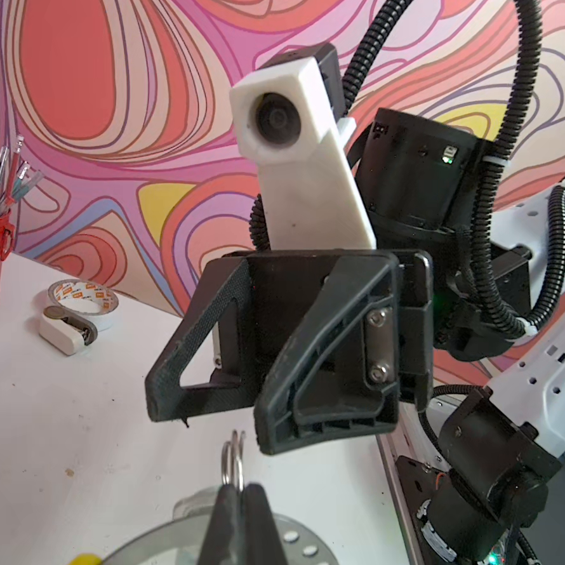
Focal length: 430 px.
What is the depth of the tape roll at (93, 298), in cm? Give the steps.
True size ≈ 9.2 cm
Edge pixels: (55, 283), (114, 314)
Apparent size = √((114 - 55)² + (314 - 283)²) = 67 px
Distance from the camera = focal length · true size / apparent size = 430 · 9.2 / 67 = 59.0 cm
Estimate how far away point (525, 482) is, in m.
0.364
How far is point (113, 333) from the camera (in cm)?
56.2
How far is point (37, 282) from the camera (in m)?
0.607
